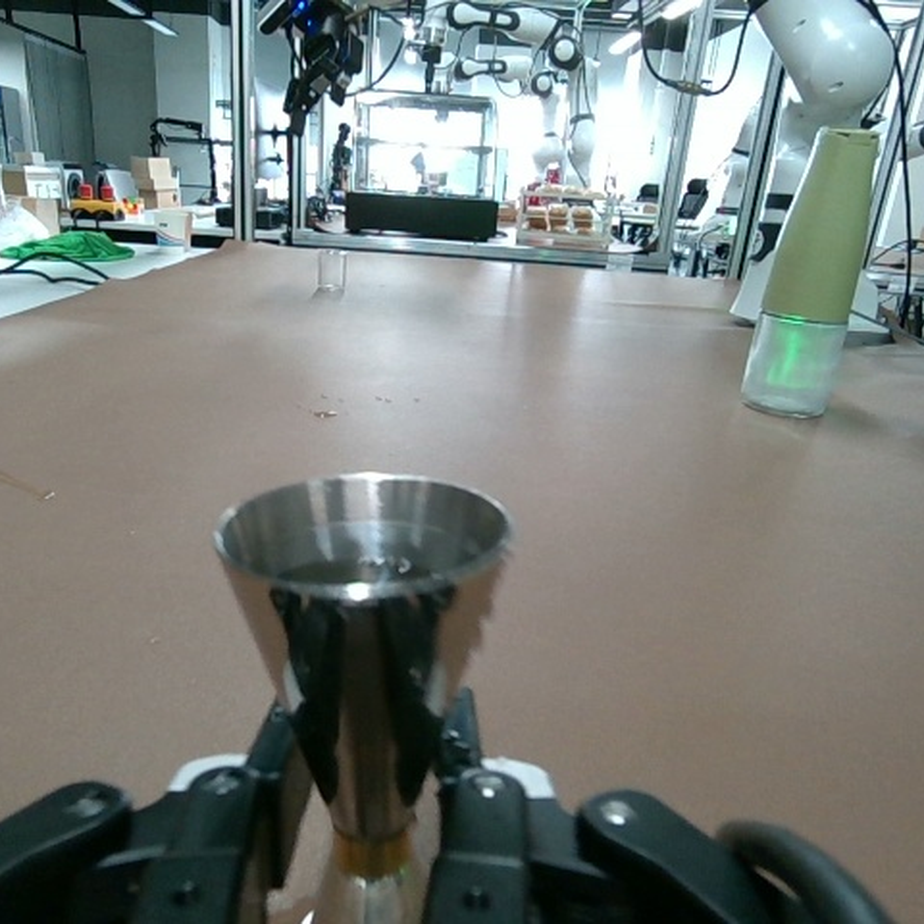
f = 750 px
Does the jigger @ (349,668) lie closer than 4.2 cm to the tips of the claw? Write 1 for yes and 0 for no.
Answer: 0
